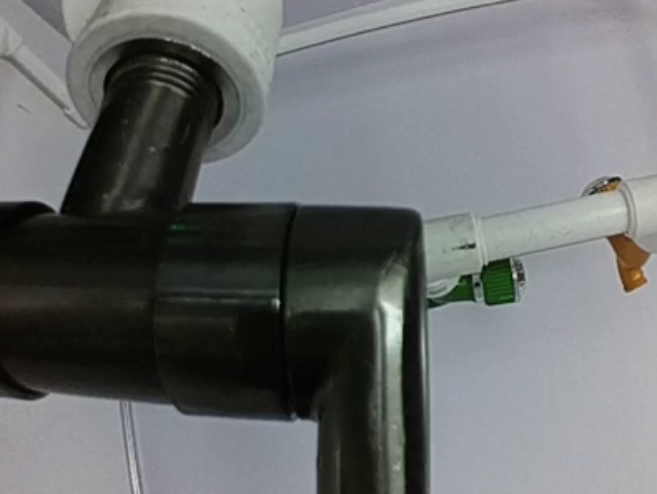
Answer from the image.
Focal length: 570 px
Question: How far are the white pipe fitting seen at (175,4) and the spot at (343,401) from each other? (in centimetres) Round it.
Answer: 6

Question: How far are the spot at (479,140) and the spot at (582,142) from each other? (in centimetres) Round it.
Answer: 14

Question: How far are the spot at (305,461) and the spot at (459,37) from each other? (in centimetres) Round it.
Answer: 62

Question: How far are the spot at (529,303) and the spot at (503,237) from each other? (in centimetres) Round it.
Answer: 40

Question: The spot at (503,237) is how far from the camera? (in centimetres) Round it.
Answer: 29

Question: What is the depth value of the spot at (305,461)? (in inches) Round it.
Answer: 26

